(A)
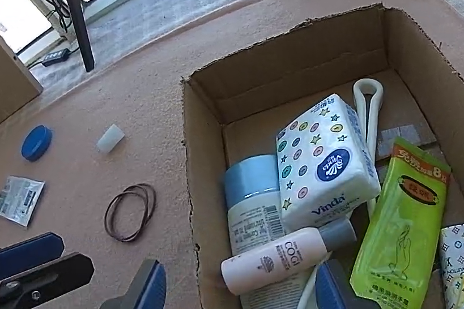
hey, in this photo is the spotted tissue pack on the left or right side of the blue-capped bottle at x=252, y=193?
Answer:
right
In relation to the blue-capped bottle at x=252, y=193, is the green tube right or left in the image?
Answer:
right
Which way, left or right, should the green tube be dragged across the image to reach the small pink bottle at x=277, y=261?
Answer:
left
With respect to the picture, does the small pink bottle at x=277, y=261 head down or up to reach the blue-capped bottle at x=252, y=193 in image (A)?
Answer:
up
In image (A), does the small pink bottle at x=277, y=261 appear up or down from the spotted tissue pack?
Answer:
down
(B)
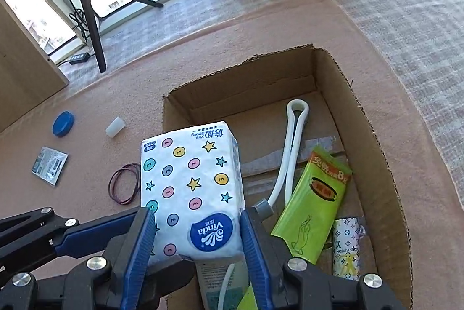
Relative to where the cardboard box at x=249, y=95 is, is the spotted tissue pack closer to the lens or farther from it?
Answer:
closer
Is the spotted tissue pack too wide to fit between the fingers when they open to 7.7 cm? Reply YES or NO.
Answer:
NO
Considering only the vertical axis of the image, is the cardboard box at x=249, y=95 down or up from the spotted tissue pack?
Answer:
up
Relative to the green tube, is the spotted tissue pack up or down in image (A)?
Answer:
up
